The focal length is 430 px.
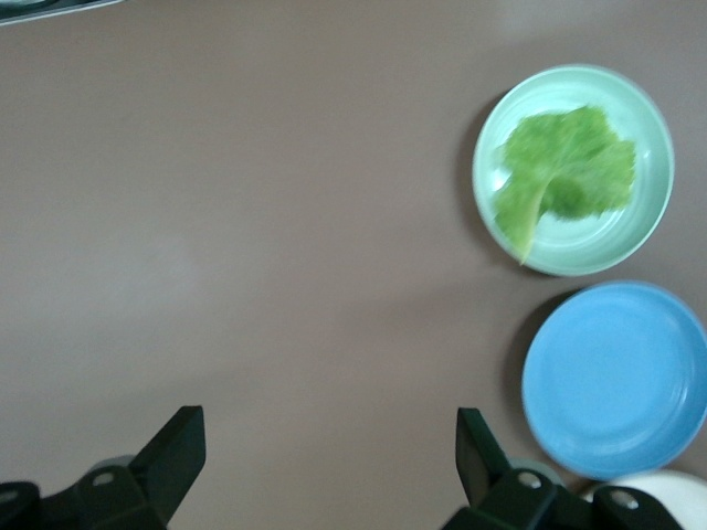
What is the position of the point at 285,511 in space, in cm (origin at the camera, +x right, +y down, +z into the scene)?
(-7.3, 24.8, 43.5)

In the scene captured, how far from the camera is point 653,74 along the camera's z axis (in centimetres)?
43.8

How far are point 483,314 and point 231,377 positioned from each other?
0.860ft

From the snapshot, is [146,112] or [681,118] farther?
[681,118]

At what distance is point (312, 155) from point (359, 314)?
0.540ft

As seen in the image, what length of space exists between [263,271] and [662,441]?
442mm

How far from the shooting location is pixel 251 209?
420 mm

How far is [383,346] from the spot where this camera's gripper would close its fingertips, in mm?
273

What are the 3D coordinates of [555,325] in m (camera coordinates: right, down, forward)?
(0.198, 0.055, 0.427)

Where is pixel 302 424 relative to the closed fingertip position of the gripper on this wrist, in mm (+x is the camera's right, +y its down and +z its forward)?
(-45, 94, 268)

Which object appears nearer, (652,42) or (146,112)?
(146,112)

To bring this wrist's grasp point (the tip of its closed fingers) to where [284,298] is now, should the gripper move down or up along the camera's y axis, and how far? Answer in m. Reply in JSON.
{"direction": "up", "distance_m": 0.034}

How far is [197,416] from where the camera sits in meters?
0.144

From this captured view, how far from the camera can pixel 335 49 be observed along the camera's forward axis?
0.418 m

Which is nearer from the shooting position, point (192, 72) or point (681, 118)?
point (192, 72)

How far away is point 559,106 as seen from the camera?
42.6cm

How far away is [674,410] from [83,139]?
0.652 m

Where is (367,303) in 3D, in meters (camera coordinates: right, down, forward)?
(0.010, 0.033, 0.431)

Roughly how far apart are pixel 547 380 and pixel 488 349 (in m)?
0.066

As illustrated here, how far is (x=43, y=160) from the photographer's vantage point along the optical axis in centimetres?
40.6

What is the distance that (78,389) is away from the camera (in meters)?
0.416

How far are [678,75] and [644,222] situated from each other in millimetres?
160

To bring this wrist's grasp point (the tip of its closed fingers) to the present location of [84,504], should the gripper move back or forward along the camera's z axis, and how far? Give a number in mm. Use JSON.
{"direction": "back", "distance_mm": 69}

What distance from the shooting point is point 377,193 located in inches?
16.80

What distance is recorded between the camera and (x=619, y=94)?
1.377ft
